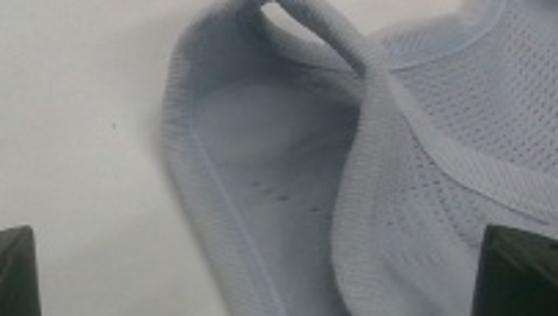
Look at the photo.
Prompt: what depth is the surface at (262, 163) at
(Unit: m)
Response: 0.179m

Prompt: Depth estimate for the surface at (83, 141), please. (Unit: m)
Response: 0.163m

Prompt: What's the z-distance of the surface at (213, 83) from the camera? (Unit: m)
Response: 0.179m

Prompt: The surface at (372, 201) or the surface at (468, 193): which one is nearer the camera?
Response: the surface at (372, 201)

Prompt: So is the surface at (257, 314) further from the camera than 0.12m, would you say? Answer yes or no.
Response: yes

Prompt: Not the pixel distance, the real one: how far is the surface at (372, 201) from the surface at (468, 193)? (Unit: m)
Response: 0.047m

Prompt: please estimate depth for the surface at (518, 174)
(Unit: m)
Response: 0.202m

